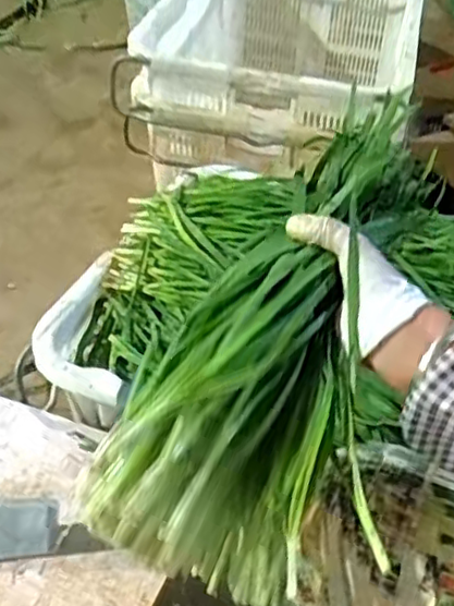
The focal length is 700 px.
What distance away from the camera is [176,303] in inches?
33.37

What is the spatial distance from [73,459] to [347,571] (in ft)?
1.121

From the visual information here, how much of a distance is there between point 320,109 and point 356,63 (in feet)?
2.156

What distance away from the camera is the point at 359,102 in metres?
1.151

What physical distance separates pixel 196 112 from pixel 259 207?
374mm

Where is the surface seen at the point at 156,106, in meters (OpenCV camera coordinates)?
(-0.112, -0.317, 1.230)

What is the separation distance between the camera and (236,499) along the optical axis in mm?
475

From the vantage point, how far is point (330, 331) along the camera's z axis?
49.1 cm

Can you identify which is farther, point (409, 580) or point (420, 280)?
point (420, 280)

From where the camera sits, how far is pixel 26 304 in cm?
135.8

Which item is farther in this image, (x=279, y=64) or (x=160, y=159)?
(x=279, y=64)

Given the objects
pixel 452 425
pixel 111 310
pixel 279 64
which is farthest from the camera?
pixel 279 64

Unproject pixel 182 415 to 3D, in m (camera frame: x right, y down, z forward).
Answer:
(-0.026, 0.067, 0.412)

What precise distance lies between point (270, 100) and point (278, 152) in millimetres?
91

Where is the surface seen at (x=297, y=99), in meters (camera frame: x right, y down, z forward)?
(0.115, -0.317, 1.160)

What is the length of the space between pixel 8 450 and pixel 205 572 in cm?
36.5

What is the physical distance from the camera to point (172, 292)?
856mm

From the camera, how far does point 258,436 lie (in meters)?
0.455

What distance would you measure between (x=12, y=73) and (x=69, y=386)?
1472mm

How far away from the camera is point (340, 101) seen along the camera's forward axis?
1151 millimetres

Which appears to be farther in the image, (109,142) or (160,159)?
(109,142)

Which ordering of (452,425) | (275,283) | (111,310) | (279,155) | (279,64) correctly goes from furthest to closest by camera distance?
(279,64) > (279,155) > (111,310) > (275,283) > (452,425)

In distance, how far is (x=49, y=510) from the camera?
696 millimetres
